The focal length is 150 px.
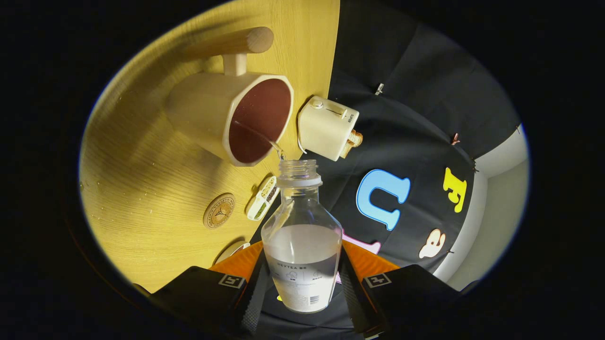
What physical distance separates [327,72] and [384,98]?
54.9 cm

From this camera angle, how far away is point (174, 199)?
144 mm

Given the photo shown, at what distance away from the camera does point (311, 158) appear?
0.752 metres

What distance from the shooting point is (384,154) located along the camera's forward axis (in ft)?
2.485

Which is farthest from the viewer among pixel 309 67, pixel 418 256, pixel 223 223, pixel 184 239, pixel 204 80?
pixel 418 256

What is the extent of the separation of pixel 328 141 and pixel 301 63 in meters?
0.275

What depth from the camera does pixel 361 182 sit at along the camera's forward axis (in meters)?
0.723

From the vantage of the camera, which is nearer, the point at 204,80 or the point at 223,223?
the point at 204,80

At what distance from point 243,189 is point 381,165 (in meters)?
0.690

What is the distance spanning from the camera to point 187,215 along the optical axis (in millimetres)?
173

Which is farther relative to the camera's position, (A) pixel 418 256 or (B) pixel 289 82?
(A) pixel 418 256

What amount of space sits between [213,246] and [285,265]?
10.82 inches

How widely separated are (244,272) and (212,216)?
0.637 feet

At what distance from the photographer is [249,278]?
0.073 metres

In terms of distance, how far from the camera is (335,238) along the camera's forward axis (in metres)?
0.101

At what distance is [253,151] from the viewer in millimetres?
124

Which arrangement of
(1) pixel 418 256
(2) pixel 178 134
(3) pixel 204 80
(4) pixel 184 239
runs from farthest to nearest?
(1) pixel 418 256
(4) pixel 184 239
(2) pixel 178 134
(3) pixel 204 80

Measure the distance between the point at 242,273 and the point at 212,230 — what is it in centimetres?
22.4

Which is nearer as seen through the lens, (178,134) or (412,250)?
(178,134)

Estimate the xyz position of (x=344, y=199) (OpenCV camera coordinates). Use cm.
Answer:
(17.9, 12.8, 70.0)

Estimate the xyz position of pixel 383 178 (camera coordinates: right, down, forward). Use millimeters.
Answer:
(395, 16, 726)

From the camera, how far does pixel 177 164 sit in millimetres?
138

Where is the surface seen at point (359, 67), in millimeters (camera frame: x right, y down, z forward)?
(345, -798, 703)
